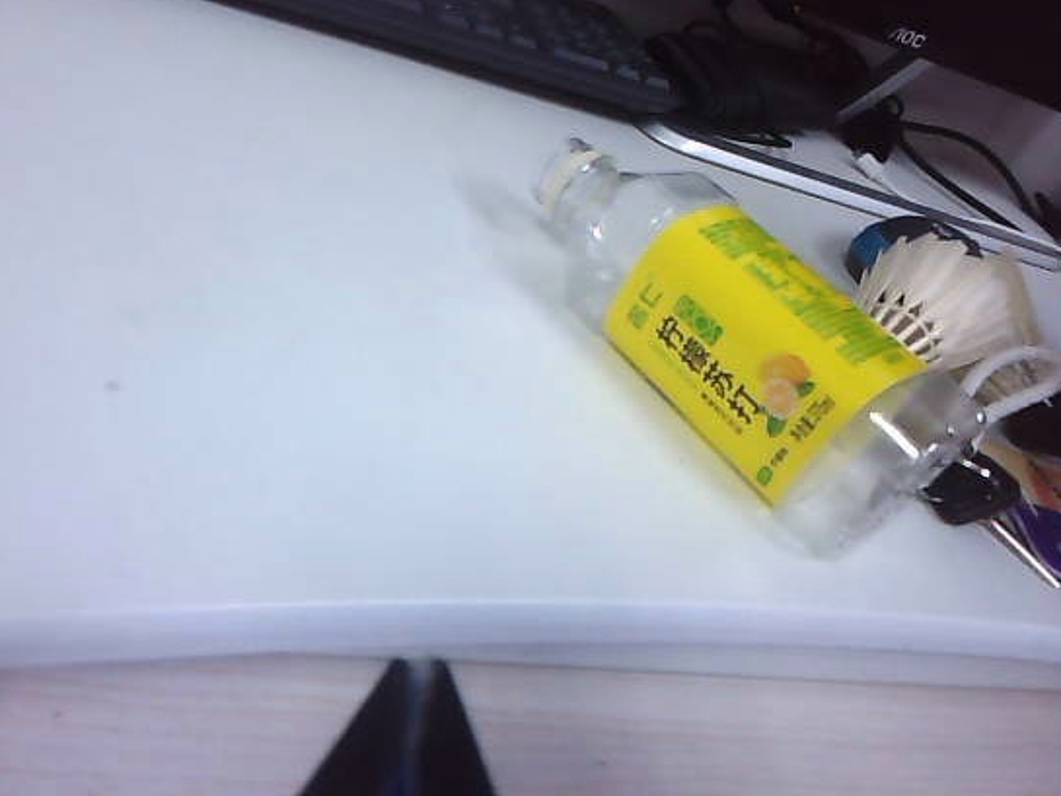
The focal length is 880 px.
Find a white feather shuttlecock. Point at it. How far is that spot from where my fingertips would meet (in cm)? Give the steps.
Where the fingertips would meet: pixel (422, 685), depth ≈ 9.5 cm
White feather shuttlecock: pixel (945, 300), depth ≈ 34.1 cm
Ahead = object depth − fingertip depth = 34.1 − 9.5 = 24.6 cm
Right of the fingertips ≈ 17.6 cm
Down from the fingertips ≈ -5.0 cm
Distance = √(ahead² + right² + down²) = √(24.6² + 17.6² + (-5.0)²) = 30.7 cm
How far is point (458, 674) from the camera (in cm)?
25.6
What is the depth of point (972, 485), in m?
0.31
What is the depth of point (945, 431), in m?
0.25
